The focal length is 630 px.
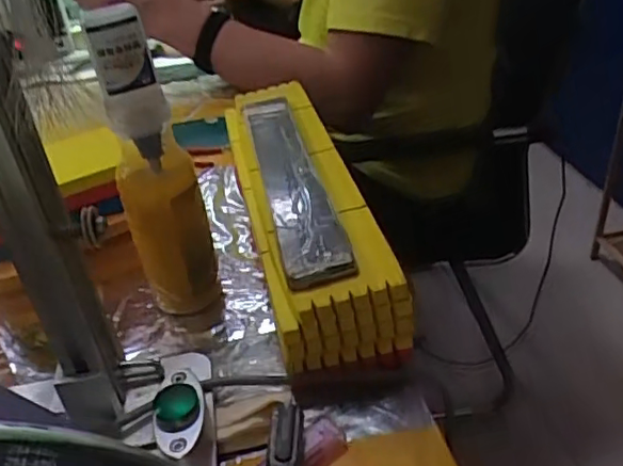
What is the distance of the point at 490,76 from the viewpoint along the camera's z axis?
0.93 metres

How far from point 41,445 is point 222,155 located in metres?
0.59

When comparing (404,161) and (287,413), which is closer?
(287,413)

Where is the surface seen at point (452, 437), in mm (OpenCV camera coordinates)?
(302, 437, 1337)

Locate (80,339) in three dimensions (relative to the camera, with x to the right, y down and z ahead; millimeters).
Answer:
(-121, 56, 330)

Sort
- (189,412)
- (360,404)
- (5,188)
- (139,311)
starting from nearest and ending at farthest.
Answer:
1. (5,188)
2. (189,412)
3. (360,404)
4. (139,311)

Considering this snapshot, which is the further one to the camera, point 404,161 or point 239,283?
point 404,161

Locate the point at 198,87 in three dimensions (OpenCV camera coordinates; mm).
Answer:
(-163, -210, 908)

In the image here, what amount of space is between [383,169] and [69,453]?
0.90 metres

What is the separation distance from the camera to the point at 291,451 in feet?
1.09

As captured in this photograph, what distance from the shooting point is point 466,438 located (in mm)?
1336

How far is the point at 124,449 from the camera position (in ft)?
0.44

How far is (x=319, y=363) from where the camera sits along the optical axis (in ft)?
1.27

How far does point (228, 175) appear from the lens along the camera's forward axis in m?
0.67

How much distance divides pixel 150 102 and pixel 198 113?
44.4cm

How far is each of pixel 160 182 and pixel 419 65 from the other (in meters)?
0.52

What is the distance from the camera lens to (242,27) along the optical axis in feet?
2.81

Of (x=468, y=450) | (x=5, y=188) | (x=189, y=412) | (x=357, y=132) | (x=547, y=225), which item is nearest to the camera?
(x=5, y=188)

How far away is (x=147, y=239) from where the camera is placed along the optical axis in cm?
43.3

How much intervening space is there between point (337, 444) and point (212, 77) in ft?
2.16

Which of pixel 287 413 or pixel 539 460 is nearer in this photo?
pixel 287 413

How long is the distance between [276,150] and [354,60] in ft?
0.99

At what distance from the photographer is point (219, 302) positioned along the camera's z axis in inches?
18.86
